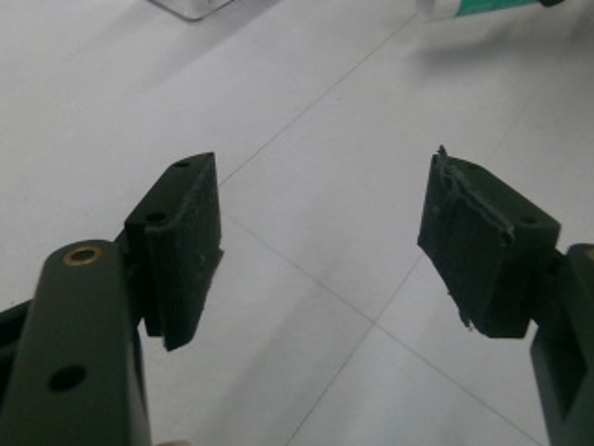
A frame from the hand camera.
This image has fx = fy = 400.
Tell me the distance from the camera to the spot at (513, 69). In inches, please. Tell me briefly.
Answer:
Estimated at 9 inches.
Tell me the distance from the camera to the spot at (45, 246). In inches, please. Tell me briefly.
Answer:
Estimated at 7 inches.
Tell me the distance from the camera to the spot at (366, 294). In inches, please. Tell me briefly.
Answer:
Estimated at 6 inches.
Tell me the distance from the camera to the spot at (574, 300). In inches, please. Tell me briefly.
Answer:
Estimated at 3 inches.
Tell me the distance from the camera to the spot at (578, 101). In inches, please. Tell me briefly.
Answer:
Estimated at 9 inches.
